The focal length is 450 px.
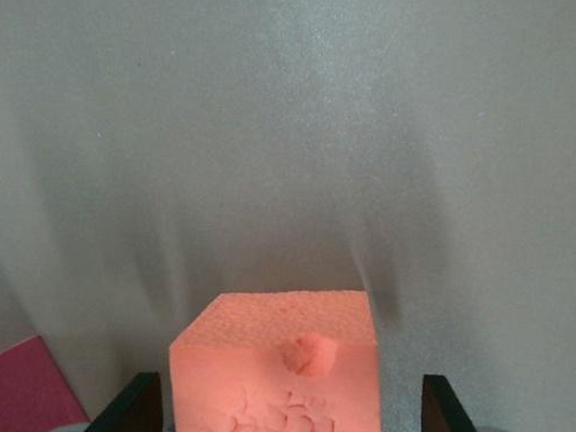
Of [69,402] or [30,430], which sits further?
[69,402]

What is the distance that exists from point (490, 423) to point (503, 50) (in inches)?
6.01

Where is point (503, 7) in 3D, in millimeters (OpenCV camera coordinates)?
(82, -79, 166)

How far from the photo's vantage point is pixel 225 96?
18.0 centimetres

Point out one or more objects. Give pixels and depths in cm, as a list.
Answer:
- orange block (276, 402): 12.7 cm
- red block (7, 398): 17.0 cm

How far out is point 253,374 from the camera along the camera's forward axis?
0.417 ft

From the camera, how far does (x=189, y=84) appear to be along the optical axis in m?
0.18

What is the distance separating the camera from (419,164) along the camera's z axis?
0.17m

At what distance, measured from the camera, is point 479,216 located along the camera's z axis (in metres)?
0.17

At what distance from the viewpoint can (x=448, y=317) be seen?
177 millimetres

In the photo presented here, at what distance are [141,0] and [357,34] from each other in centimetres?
8.6

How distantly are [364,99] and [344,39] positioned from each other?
0.02 meters

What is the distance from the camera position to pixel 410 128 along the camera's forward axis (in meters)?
0.17

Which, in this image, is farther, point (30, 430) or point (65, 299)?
point (65, 299)

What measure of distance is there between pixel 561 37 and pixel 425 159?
0.07m

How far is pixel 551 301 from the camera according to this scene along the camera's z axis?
0.565 ft

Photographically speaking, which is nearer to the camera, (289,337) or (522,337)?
(289,337)

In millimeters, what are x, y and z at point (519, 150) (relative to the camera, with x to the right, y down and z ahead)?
(91, -26, 169)
